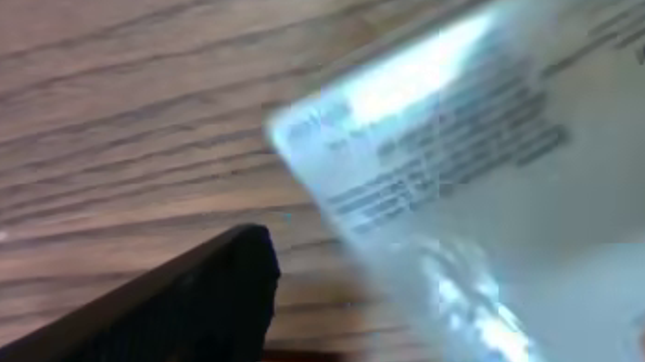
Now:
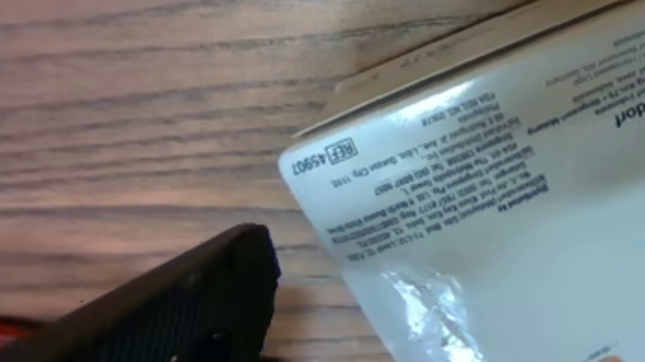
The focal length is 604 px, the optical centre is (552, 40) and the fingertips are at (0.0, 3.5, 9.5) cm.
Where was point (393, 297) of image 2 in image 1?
[411, 271]
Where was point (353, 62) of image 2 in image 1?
[356, 39]
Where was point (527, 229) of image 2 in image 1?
[548, 184]
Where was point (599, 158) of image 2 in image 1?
[624, 100]
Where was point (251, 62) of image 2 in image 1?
[255, 56]
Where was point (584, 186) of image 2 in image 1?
[610, 133]
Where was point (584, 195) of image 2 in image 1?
[611, 143]
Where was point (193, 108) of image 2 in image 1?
[209, 111]
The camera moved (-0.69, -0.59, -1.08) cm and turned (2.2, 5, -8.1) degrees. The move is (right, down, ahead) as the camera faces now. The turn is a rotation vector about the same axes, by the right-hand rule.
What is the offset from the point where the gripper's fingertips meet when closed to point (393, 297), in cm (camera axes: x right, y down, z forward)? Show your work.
Same point in image 1: (411, 271)
Lens distortion: small
Without the rotation = (411, 271) rotated by (-2.2, -5, 8.1) degrees = (317, 278)
Shift in x = 317 - 393 = -76 px
Pixels from centre = 317 - 552 = -235 px
Depth = (focal length × move right - pixels from centre × move ahead) / shift = (604 × (-0.69) - (-235) × (-1.08)) / (-76) = (-416.76 - 253.8) / (-76) = -670.56 / (-76) = 8.8 cm
Right of the camera = (x - centre x) × depth / focal length = (393 - 552) × 8.8 / 604 = -2.3 cm
Down from the camera = (y - centre y) × depth / focal length = (297 - 40) × 8.8 / 604 = 3.7 cm
From the fingertips = (right, down, depth) - fingertips = (-2.3, 3.7, 8.8) - (0.0, 3.5, 9.5) = (-2.3, 0.2, -0.7) cm
If I closed now, would that point be between the fingertips? maybe
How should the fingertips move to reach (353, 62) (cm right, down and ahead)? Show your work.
Same point in image 1: (356, 39)
Lens distortion: small
Without the rotation = (356, 39) rotated by (-2.2, -5, 8.1) degrees = (297, 30)
Shift in x = 297 - 353 = -56 px
Pixels from centre = 297 - 552 = -255 px
Depth = (focal length × move right - pixels from centre × move ahead) / shift = (604 × (-0.69) - (-255) × (-1.08)) / (-56) = (-416.76 - 275.4) / (-56) = -692.16 / (-56) = 12.4 cm
Right of the camera = (x - centre x) × depth / focal length = (353 - 552) × 12.4 / 604 = -4.1 cm
Down from the camera = (y - centre y) × depth / focal length = (62 - 40) × 12.4 / 604 = 0.5 cm
From the fingertips = (right, down, depth) - fingertips = (-4.1, 0.5, 12.4) - (0.0, 3.5, 9.5) = (-4.1, -3.0, 2.9) cm
If I closed now, would that point be between the fingertips? no
